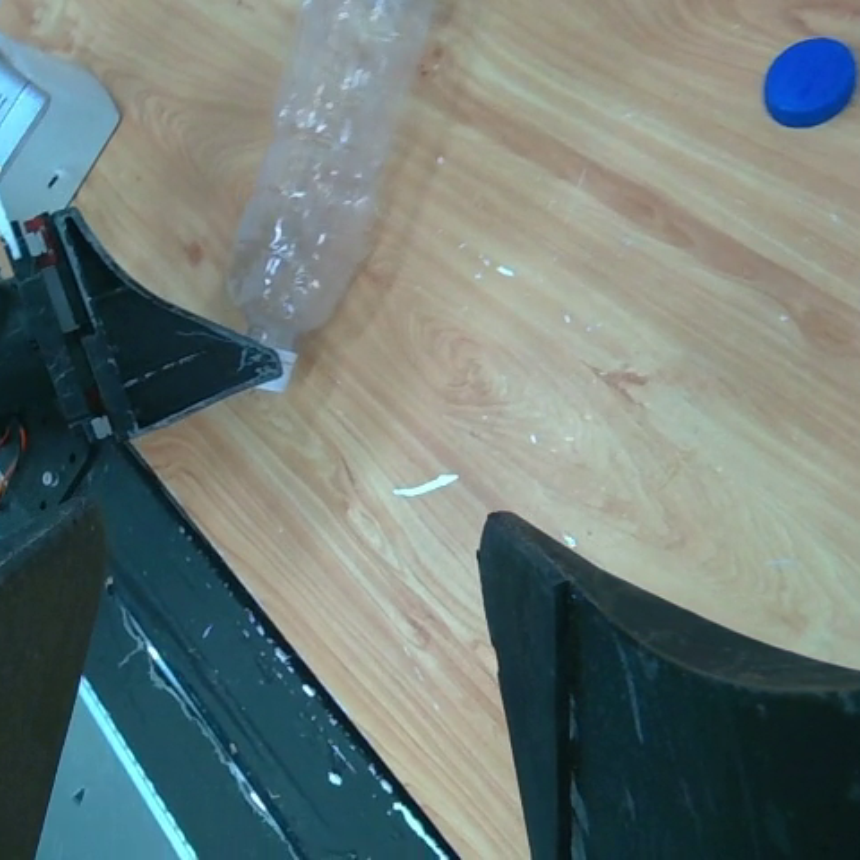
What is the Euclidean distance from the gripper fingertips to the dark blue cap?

about 10.9 inches

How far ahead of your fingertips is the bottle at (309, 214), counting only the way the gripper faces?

about 10.5 inches

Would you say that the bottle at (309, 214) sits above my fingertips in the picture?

yes

